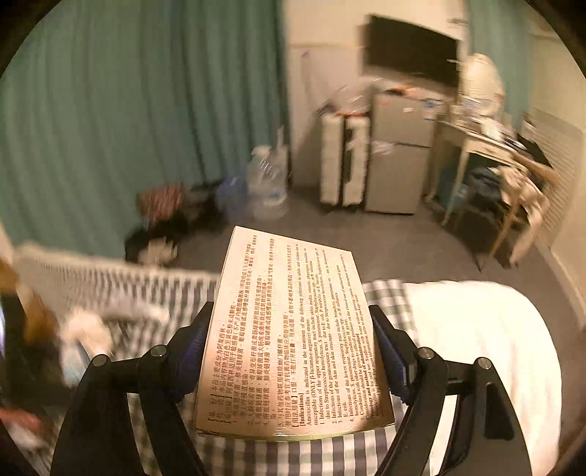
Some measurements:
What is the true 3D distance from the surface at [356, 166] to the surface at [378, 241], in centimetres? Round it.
46 centimetres
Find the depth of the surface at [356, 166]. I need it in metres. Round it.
1.26 metres
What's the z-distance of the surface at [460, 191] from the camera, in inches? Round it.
47 inches
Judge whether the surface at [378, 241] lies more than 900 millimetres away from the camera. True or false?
true
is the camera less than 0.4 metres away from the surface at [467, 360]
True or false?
true
